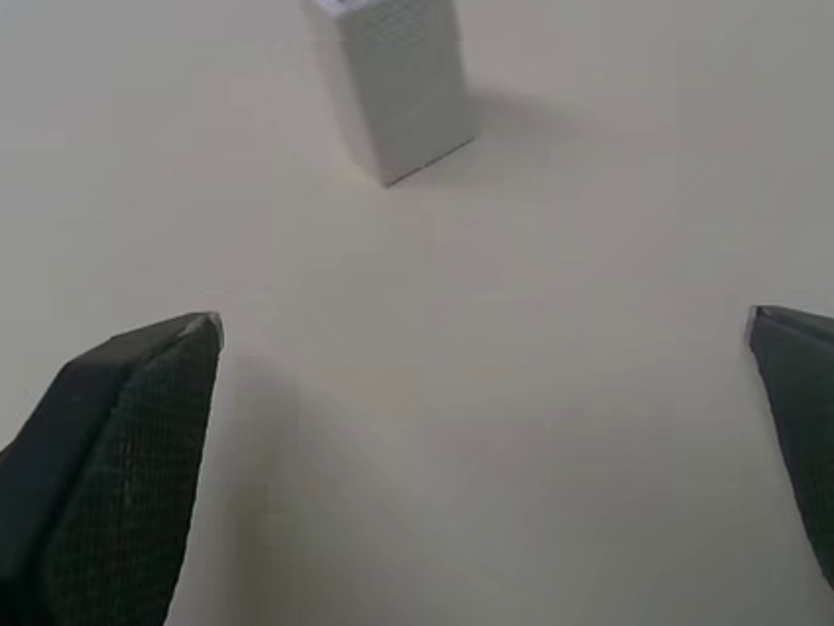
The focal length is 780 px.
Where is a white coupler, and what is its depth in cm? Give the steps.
Location: (388, 56)
Opposite edges: (324, 75), (459, 41)
Apparent size = √((459 − 324)² + (75 − 41)²) = 139 px
Physical size ≈ 2.2 cm
Distance = focal length × physical size ÷ apparent size = 780 × 2.2 ÷ 139 = 12.3 cm
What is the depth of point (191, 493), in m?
0.088
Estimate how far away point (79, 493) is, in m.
0.061
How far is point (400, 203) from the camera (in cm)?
13.2
